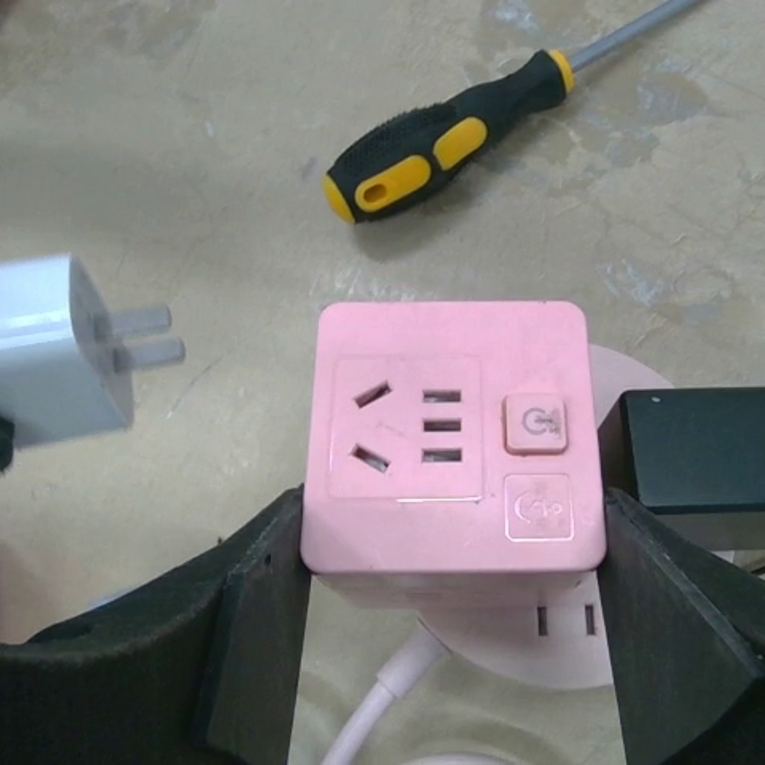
### Pulling a string tight with the pink socket cube located at (451, 478) as the anchor and the plug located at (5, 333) as the far end, which way does it stretch in the image, left or right?
Left

### If the robot clears objects from right to left in the image, which does it pick first, the plug or the pink socket cube located at (451, 478)?
The pink socket cube

### If paint floods the photo upward from the bottom, does the plug stay clear of it longer than the pink socket cube located at (451, 478)?
Yes

